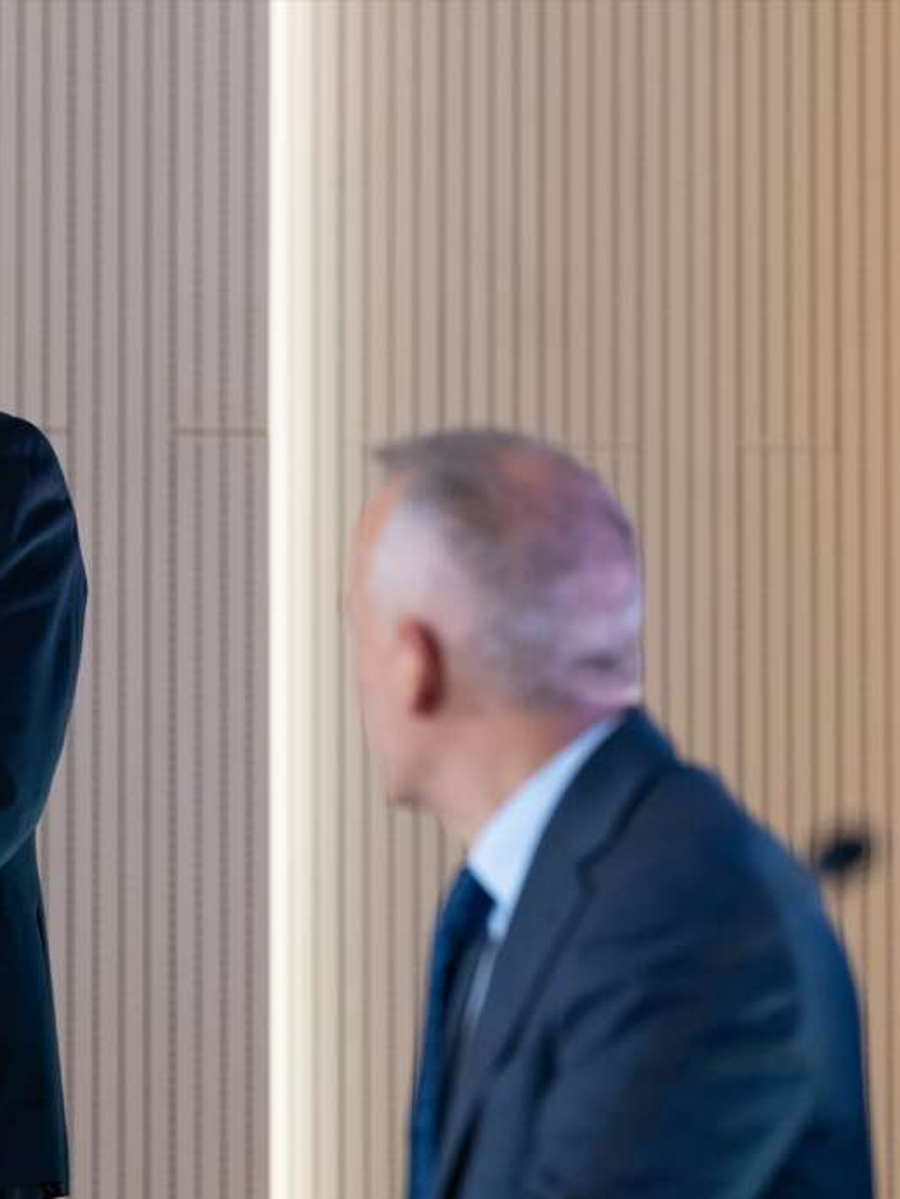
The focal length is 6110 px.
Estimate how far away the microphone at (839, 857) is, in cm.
298.4
